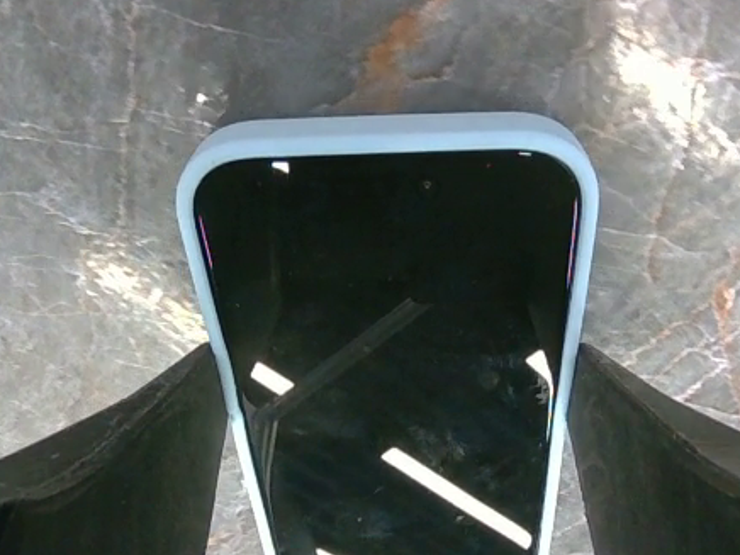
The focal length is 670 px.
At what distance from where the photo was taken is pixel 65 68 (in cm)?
12.3

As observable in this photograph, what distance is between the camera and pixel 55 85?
12.5 cm

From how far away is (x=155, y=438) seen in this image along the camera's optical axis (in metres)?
0.10

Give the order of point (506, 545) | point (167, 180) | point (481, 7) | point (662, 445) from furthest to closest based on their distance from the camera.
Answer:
point (506, 545) → point (167, 180) → point (481, 7) → point (662, 445)

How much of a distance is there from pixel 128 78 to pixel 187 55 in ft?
0.04

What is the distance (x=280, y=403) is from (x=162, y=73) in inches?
2.79

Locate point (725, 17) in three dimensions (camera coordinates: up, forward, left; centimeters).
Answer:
(4.5, 10.9, -6.1)

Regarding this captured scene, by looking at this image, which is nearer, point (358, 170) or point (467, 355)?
point (358, 170)

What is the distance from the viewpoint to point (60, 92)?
0.12 m

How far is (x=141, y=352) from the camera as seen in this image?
0.16 m

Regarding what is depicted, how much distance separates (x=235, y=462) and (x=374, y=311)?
7.4cm

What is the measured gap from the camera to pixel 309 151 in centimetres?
11.1

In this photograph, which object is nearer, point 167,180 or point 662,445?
point 662,445

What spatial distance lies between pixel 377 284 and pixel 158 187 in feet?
0.16

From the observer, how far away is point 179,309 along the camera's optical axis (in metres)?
0.15

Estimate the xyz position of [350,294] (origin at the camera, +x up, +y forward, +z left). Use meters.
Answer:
(-0.003, 0.127, 0.004)

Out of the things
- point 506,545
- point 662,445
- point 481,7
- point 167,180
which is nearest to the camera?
point 662,445

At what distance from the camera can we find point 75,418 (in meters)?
0.17

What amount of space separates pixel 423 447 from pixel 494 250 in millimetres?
55

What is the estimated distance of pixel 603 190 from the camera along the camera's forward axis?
12.8cm

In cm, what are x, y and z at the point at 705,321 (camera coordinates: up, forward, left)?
(-1.0, 14.3, -7.5)

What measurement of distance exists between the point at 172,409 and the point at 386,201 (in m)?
0.05
